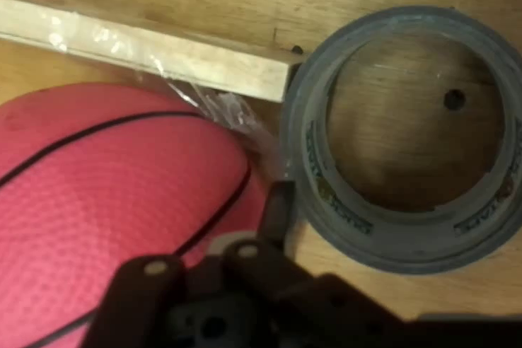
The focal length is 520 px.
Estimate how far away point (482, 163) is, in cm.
21.9
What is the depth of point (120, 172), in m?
0.14
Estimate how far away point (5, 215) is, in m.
0.13
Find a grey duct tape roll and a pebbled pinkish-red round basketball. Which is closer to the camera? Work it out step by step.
Grey duct tape roll: pixel (416, 243), depth ≈ 19.0 cm
Pebbled pinkish-red round basketball: pixel (92, 177), depth ≈ 13.9 cm
Comparison: 13.9 < 19.0
Answer: pebbled pinkish-red round basketball
